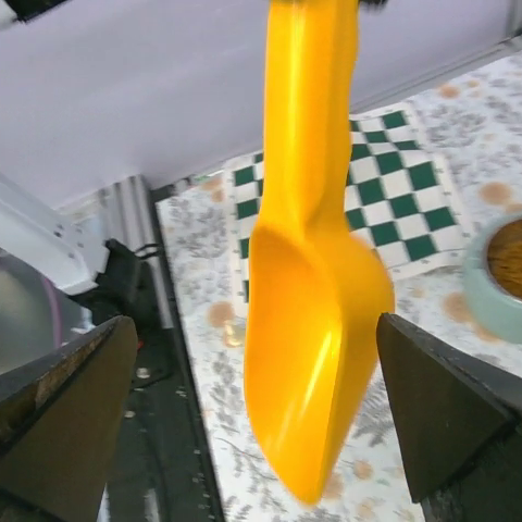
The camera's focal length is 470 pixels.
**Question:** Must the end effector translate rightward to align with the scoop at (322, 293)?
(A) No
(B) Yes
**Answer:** (B) Yes

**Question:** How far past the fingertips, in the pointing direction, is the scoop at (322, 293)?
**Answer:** 0.008 m.

